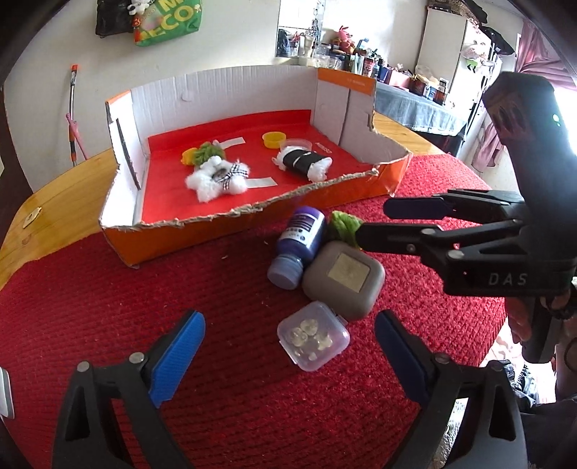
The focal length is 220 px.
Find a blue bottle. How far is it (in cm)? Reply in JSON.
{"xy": [299, 243], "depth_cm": 13.9}
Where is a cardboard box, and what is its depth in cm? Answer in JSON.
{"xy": [151, 217], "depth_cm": 17.1}
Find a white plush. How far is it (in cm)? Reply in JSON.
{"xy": [207, 186], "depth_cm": 18.1}
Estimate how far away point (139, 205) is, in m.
0.185
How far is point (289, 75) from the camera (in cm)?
25.4
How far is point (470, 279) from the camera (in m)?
0.067
